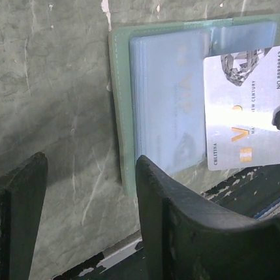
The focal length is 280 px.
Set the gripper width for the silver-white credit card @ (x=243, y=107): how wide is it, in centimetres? Just about 4.9 cm.
